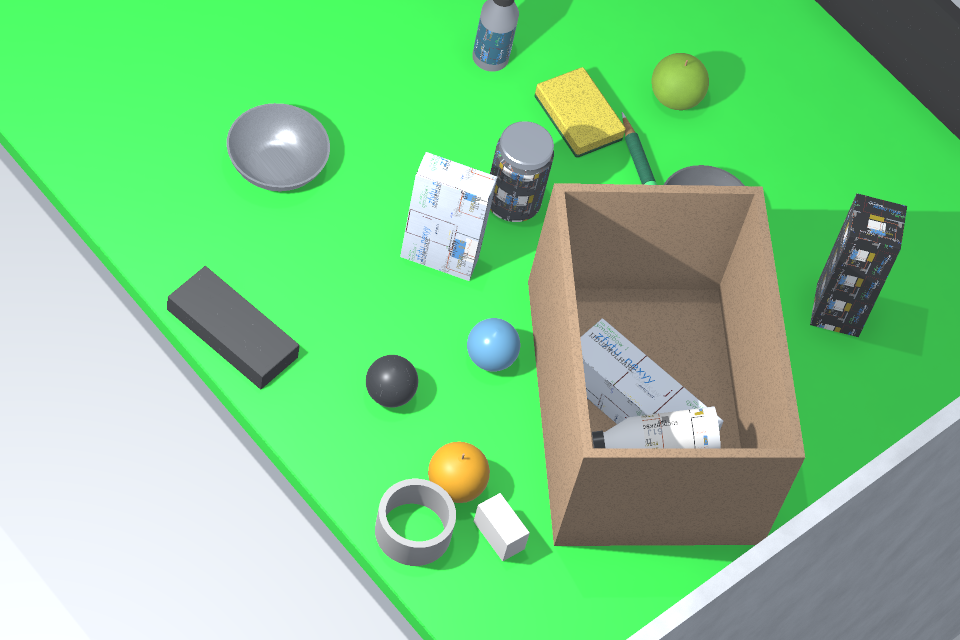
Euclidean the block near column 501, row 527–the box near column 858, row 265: 56 cm
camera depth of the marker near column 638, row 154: 348 cm
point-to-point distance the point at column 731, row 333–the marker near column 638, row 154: 30 cm
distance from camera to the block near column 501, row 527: 313 cm
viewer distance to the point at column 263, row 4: 355 cm
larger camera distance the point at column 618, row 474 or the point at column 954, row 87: the point at column 954, row 87
